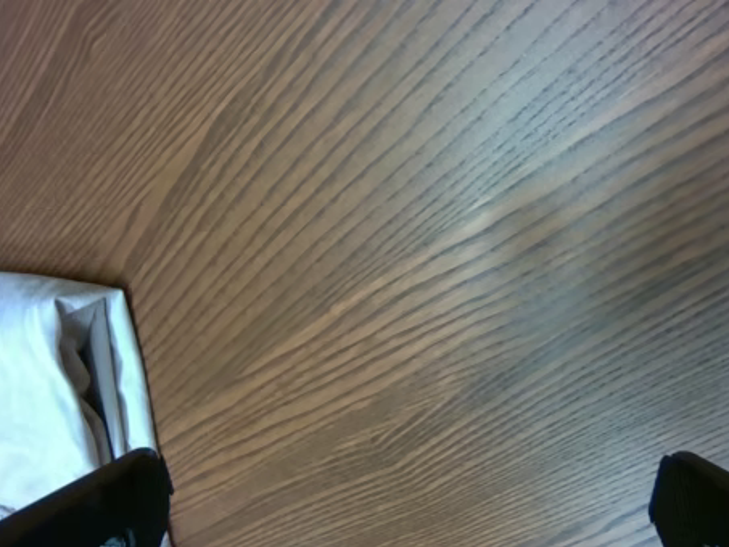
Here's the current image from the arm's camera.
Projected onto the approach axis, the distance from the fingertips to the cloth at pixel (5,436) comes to 223mm.
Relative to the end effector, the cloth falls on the left.
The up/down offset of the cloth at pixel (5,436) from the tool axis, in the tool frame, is 184mm down.
